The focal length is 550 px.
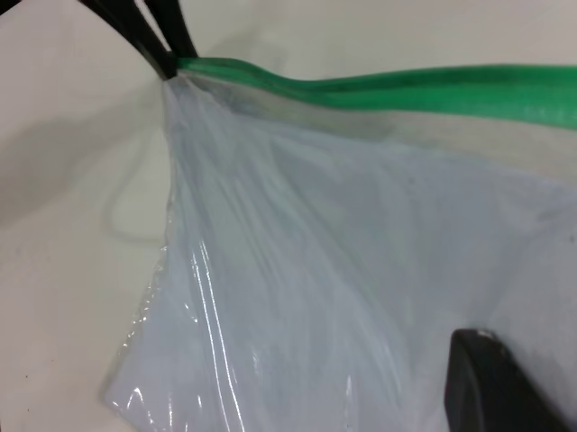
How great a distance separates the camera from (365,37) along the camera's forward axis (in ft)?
1.411

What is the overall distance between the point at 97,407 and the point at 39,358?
0.072m

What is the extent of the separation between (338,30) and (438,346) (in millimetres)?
273

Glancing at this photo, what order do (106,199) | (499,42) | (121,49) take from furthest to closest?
(121,49) → (106,199) → (499,42)

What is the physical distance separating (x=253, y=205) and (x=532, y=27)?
22.4 centimetres

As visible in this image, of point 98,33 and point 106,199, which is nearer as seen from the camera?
point 106,199

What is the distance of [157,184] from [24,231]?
0.434 ft

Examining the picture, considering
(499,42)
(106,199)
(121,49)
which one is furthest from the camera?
(121,49)

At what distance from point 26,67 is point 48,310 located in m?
0.322

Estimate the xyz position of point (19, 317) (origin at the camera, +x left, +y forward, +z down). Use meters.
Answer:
(0.204, 0.428, 0.075)

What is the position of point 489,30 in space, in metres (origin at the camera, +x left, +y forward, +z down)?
(-0.143, 0.387, -0.133)

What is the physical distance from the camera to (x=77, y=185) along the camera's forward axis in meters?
0.479

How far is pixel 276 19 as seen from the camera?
0.483 meters

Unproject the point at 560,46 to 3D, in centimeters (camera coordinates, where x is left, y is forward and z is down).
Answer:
(-17.9, 35.8, -11.3)

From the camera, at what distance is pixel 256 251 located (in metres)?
0.373

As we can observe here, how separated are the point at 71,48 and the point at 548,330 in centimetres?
53.6

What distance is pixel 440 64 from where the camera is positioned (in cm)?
38.7

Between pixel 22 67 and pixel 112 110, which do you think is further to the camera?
pixel 22 67

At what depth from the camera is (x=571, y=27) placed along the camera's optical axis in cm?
36.2

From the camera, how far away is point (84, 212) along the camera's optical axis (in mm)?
458

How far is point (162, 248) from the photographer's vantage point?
1.327ft

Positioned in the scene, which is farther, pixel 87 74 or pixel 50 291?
pixel 87 74

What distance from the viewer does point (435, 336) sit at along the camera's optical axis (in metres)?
0.295
